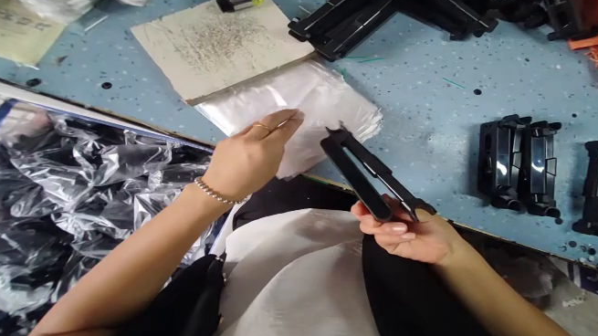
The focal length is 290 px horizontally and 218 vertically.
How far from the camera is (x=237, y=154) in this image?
1.003 feet

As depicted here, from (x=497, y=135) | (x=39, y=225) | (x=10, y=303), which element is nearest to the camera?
(x=497, y=135)

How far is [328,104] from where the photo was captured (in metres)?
0.374

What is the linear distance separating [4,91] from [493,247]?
1.280 metres

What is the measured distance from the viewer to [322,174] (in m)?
0.394

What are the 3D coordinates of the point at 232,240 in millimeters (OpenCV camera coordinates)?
(-103, 146, 494)

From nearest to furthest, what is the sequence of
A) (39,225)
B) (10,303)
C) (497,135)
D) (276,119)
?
1. (276,119)
2. (497,135)
3. (10,303)
4. (39,225)

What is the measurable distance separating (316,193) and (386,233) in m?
0.182

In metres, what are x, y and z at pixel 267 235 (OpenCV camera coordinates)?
(-0.043, 0.127, 0.454)

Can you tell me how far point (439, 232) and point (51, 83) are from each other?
544 mm

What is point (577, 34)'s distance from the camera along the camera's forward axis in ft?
1.115

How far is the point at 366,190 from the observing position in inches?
11.50

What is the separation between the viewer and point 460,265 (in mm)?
326

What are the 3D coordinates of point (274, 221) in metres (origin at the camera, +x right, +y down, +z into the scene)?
(-0.036, 0.105, 0.473)

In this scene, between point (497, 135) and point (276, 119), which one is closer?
point (276, 119)

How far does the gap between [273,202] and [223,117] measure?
0.680 feet

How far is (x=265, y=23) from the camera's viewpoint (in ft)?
1.191

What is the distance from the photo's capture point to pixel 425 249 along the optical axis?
1.072 ft

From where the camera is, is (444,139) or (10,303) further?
(10,303)

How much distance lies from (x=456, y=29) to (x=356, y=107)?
221 millimetres

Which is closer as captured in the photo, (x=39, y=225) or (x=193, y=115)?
(x=193, y=115)

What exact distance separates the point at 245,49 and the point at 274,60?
4.4 centimetres

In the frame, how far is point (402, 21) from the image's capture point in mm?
380
